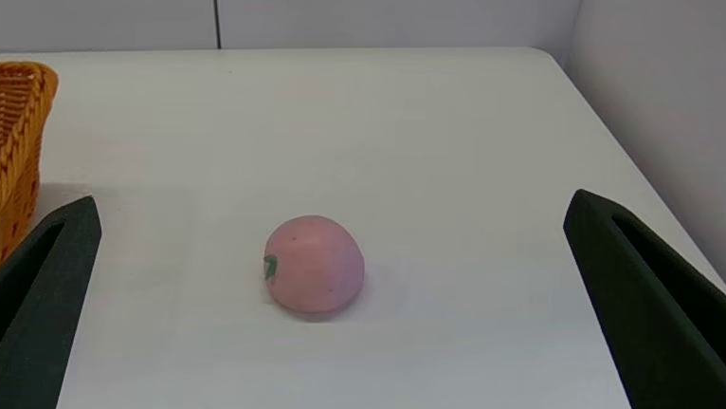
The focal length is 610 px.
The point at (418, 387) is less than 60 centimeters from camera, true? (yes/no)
Yes.
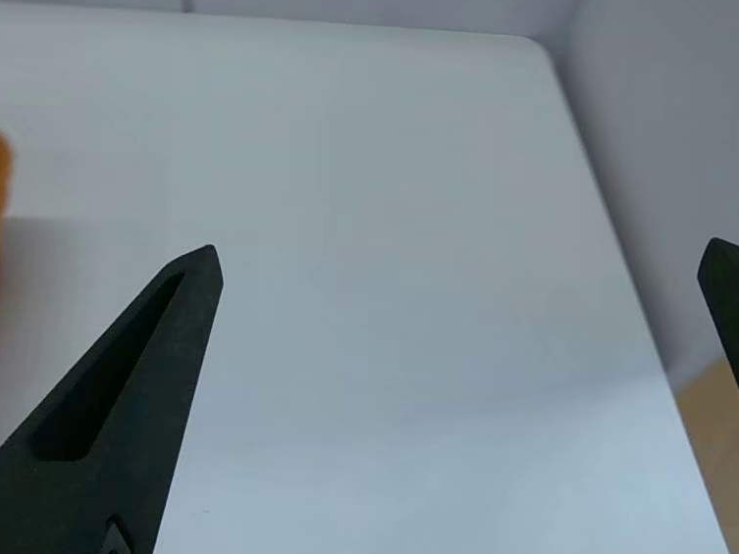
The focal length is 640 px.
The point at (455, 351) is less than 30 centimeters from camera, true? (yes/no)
No.
